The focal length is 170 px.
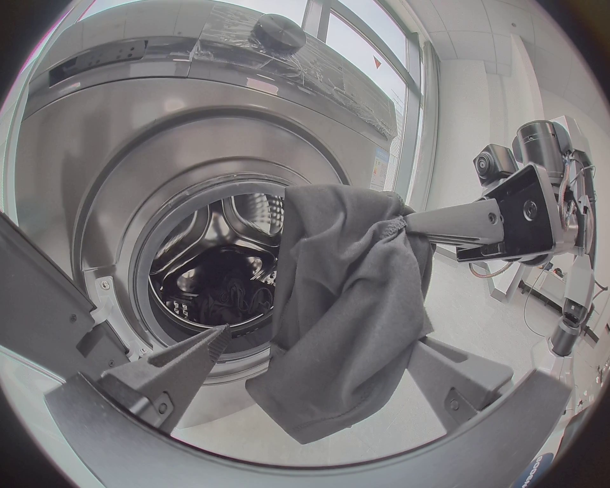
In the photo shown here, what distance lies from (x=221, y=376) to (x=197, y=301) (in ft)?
0.826

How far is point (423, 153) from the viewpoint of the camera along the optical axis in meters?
1.471

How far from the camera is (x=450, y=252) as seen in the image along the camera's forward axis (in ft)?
5.672

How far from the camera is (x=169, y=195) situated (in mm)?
128

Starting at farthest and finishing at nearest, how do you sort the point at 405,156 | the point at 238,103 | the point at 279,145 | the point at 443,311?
the point at 405,156, the point at 443,311, the point at 279,145, the point at 238,103

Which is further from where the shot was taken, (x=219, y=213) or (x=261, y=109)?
(x=219, y=213)

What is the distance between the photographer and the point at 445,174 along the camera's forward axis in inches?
59.95

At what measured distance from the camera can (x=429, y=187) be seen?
1625mm

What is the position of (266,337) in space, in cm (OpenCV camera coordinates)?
(-8.1, 20.0, 31.9)

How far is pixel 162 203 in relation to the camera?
126 mm

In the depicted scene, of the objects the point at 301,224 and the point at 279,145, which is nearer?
the point at 301,224

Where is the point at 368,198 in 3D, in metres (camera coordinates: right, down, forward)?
(0.035, -0.025, 0.086)

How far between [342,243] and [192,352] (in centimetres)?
9.0

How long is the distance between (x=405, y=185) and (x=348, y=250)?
2007 mm

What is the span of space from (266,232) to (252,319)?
0.969 ft

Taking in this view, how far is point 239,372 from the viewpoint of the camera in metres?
0.272

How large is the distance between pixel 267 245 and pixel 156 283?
37.4cm

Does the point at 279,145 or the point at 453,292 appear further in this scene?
the point at 453,292

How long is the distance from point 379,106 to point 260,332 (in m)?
0.521

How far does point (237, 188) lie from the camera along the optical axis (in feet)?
0.543

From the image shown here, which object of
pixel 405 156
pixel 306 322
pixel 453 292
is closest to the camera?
pixel 306 322

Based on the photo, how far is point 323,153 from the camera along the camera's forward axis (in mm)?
215

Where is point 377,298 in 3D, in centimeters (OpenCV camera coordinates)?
(3.6, 2.7, 7.5)
